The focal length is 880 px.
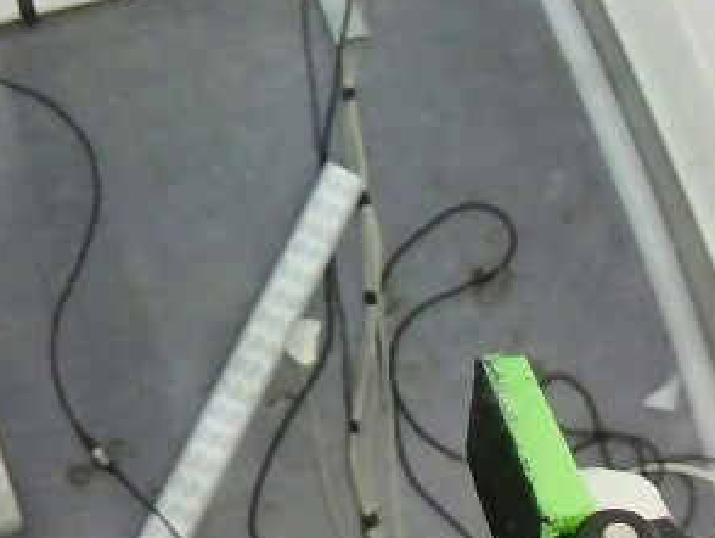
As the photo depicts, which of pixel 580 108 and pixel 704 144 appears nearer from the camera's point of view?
pixel 704 144

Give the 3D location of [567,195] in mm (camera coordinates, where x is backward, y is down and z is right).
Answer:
(-1396, -112, 339)

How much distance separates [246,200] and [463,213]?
1.090 feet

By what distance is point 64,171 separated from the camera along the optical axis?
120.8 centimetres

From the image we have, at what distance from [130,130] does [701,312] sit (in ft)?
3.113

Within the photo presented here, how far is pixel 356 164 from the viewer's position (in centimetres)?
131.7

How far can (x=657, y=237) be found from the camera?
55.27 inches

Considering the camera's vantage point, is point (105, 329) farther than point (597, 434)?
No

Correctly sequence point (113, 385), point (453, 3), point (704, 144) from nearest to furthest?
1. point (113, 385)
2. point (704, 144)
3. point (453, 3)

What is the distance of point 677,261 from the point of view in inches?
55.04

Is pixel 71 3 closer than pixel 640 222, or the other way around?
pixel 71 3

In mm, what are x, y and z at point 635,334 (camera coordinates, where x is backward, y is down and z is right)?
(-1384, 112, 450)

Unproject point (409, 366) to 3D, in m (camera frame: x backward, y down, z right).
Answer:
(-1.289, 0.143, 0.077)

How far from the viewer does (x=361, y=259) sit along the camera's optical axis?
1.297m

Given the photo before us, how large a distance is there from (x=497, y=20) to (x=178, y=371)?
76.3cm

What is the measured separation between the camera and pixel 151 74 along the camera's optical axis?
4.135ft

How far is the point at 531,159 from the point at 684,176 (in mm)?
256

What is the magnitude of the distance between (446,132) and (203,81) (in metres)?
0.383

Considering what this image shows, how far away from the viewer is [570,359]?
4.429ft

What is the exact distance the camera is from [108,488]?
1159 mm

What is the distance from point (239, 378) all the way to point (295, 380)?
0.082 metres

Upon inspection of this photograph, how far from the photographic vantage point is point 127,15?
1.266 metres

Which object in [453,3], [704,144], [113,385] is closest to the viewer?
[113,385]
